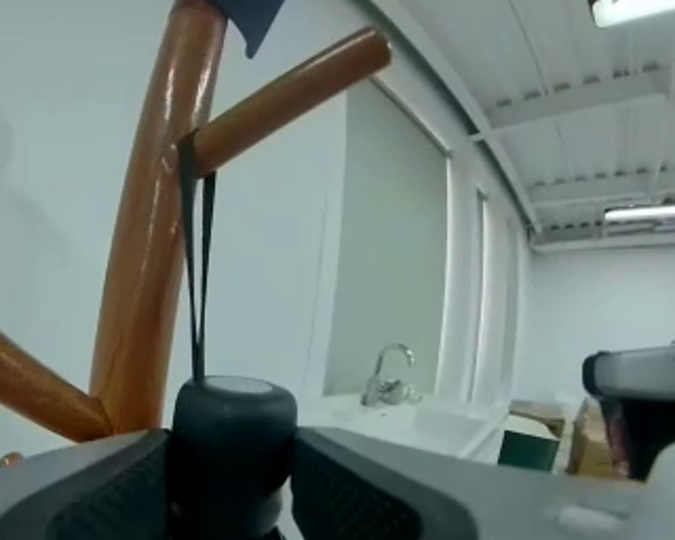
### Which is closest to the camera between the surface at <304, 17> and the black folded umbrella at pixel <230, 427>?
black folded umbrella at pixel <230, 427>

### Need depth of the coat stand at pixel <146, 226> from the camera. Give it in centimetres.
10.4

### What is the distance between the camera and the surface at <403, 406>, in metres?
1.387

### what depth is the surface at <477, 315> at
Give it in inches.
120.0

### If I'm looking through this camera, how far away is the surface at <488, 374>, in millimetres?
3234

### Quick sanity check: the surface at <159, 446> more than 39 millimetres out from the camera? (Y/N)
Y

